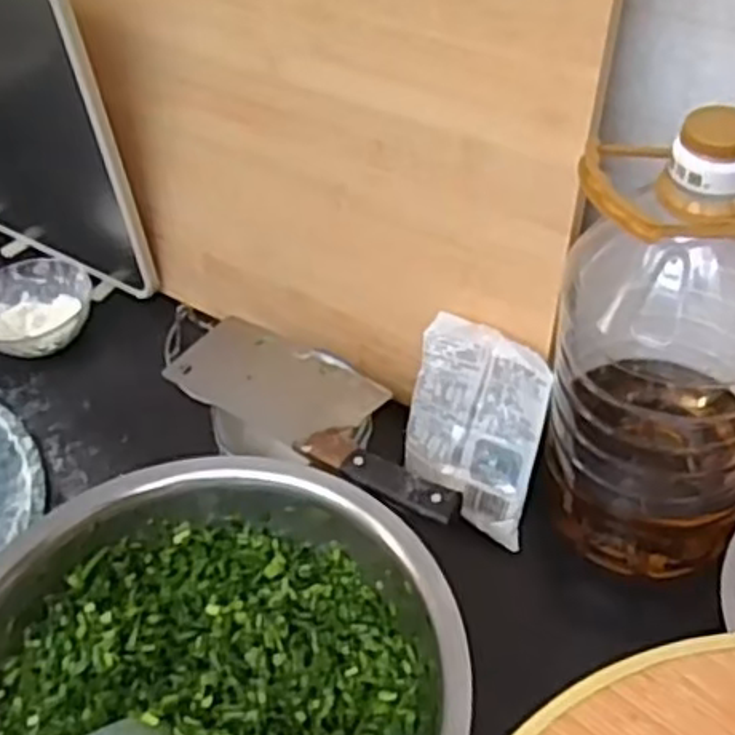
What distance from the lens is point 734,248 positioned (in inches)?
24.33

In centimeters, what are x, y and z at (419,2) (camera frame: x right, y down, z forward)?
(3.6, -25.3, 63.1)

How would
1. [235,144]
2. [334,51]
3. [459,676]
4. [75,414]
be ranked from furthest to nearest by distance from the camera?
1. [75,414]
2. [235,144]
3. [334,51]
4. [459,676]

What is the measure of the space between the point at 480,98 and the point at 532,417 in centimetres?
23.9

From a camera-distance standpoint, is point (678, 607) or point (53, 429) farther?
point (53, 429)

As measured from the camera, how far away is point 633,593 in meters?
0.727

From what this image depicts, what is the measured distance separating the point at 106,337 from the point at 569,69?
0.550 meters

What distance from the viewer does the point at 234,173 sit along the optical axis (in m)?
0.816

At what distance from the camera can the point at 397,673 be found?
0.637 m

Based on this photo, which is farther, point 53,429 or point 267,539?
point 53,429

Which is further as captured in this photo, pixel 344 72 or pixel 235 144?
pixel 235 144

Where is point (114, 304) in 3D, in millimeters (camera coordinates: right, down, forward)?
(-262, -66, 961)

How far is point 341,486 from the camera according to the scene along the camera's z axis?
67.1cm

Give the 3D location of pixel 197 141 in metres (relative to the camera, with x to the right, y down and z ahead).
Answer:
(-0.152, -0.203, 0.823)

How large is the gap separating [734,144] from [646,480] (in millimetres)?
249

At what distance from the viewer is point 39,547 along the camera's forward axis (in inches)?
25.87

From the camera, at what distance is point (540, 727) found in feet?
1.745

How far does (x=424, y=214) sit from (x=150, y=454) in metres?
0.337

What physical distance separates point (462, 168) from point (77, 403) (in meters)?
0.446

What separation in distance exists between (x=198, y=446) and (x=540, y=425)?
0.326 metres

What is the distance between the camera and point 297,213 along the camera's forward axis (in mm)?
800

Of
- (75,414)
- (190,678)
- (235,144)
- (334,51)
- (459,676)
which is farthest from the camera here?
(75,414)

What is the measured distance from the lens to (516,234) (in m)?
0.670
